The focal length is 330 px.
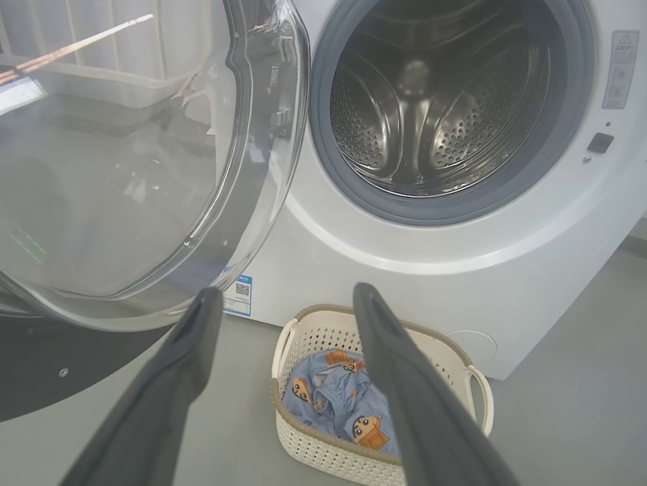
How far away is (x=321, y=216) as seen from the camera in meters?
0.51

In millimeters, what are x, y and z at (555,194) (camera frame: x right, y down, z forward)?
(301, -64, 453)

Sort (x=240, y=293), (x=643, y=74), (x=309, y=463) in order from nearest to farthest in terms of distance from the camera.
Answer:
(x=643, y=74), (x=309, y=463), (x=240, y=293)

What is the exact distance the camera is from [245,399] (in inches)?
21.08

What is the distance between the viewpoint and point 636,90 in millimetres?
374

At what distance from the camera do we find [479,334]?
58.8cm

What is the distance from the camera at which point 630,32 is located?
0.34 m

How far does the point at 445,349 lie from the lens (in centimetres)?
54.8

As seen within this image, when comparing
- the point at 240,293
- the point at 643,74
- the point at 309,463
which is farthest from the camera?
the point at 240,293

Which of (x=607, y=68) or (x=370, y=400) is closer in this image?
(x=607, y=68)

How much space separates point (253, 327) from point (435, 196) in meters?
0.41

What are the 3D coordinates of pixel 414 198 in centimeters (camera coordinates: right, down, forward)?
(13.2, -6.5, 50.3)

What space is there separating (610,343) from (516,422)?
1.348 feet

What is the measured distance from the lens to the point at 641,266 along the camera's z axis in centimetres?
119.9

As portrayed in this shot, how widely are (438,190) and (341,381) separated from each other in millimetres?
320

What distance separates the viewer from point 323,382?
1.770 feet

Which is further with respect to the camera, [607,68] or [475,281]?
[475,281]

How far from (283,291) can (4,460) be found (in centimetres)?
44.8

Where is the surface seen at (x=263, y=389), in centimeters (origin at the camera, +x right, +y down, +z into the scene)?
(-10.0, 24.5, 55.5)

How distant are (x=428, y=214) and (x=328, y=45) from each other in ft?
0.86

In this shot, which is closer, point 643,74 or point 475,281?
point 643,74

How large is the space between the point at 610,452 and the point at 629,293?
644mm

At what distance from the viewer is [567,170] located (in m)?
0.44
